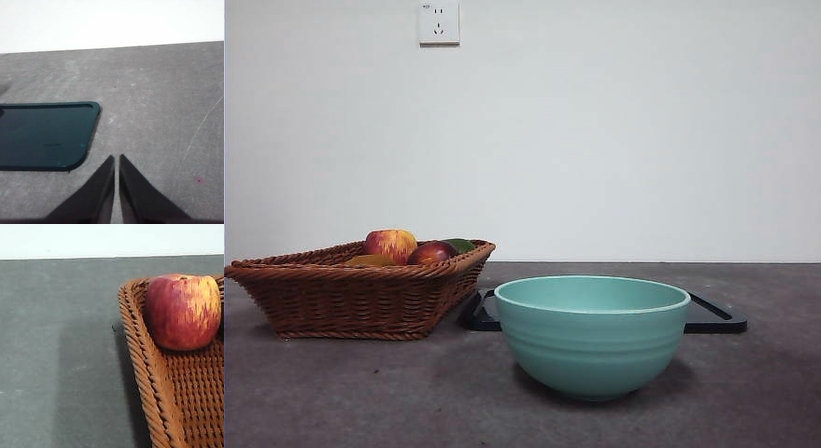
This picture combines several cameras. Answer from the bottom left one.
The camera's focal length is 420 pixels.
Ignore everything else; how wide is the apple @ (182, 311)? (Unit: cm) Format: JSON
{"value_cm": 6.8}

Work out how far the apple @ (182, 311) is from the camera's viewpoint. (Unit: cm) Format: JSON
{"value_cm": 37.0}

